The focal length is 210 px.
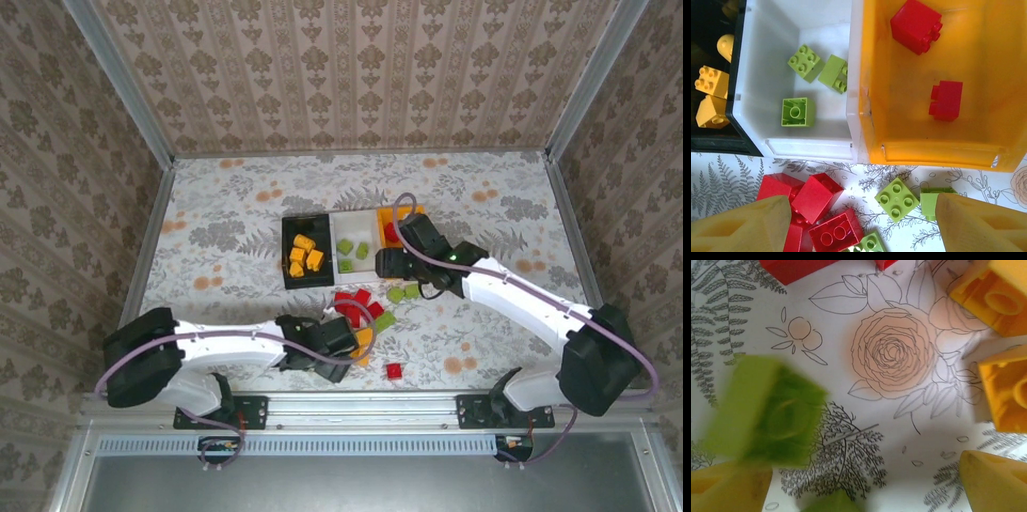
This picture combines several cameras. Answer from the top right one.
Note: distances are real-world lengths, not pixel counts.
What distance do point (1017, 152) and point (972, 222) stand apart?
113 mm

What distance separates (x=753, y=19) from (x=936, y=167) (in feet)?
0.766

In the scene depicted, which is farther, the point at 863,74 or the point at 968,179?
the point at 968,179

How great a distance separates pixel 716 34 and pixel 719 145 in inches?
6.42

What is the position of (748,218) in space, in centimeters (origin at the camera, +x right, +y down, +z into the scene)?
(-3.9, 3.2, 7.0)

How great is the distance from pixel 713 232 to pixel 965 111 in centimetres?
21.2

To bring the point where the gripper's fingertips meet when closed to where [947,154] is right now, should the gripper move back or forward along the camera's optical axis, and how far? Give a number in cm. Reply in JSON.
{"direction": "forward", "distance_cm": 7.8}

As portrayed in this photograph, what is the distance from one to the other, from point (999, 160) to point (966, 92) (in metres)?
0.077

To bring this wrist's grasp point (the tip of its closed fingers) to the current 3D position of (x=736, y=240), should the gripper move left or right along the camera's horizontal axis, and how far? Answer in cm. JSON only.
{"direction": "left", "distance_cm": 3.6}

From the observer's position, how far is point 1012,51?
6.04 inches

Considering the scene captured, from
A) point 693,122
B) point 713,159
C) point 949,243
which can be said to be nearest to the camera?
point 949,243

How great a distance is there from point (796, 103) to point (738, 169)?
0.412ft

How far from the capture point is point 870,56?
158mm

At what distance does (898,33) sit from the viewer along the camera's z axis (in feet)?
0.696

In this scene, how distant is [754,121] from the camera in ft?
0.658

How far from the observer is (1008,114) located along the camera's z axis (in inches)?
6.08

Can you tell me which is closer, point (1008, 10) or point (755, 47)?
point (1008, 10)

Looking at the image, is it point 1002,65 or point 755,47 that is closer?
point 1002,65

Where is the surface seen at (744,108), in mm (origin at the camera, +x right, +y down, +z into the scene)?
(-108, -16, 188)

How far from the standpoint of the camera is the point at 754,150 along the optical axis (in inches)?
8.79

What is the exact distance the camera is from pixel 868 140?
0.169 m

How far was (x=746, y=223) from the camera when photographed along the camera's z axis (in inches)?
2.62

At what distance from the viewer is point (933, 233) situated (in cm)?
20.1

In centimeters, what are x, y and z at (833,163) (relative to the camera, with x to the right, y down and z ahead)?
(-3.1, 4.4, 23.9)

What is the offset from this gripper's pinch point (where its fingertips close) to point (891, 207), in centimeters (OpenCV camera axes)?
(2.8, 4.3, 10.3)

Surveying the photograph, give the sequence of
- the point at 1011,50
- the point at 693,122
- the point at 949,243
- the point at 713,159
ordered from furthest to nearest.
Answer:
the point at 713,159, the point at 693,122, the point at 1011,50, the point at 949,243

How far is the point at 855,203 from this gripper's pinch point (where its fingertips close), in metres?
0.141
